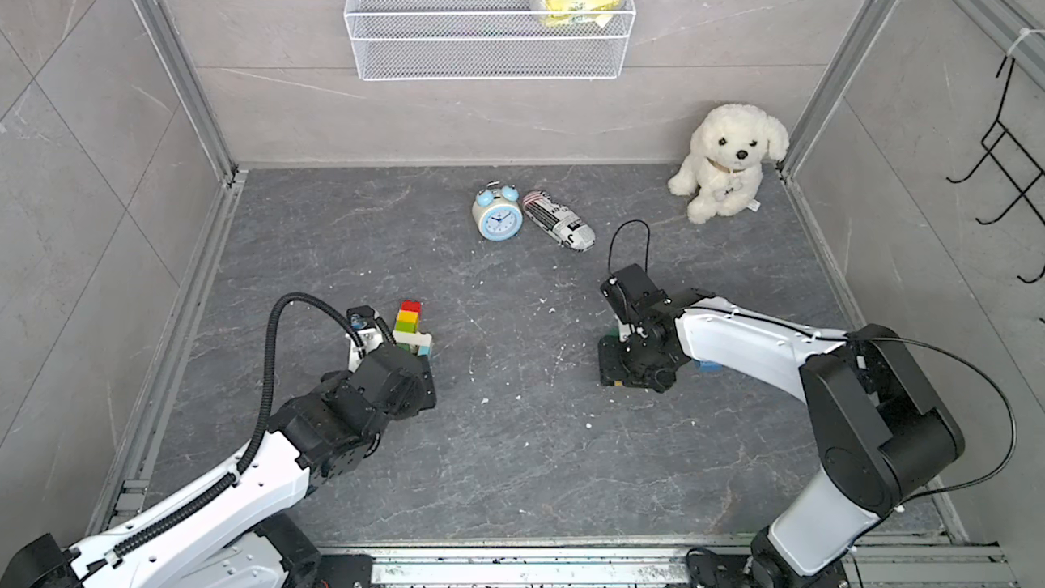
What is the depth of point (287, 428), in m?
0.574
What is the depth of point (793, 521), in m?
0.615
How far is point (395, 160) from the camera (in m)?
1.265
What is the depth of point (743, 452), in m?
0.864
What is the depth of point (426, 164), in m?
1.237
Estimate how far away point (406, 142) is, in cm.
123.0
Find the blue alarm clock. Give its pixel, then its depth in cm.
(498, 212), 106.5 cm
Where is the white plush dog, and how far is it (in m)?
(720, 169), 1.060 m
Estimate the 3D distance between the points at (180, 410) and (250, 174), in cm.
50.3
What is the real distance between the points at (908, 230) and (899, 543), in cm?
46.0
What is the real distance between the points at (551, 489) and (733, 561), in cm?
24.5
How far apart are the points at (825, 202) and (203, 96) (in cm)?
124.0
